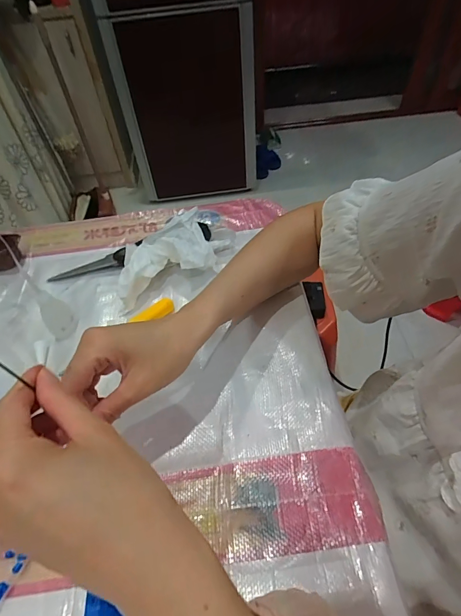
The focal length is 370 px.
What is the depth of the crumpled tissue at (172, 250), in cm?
46.7
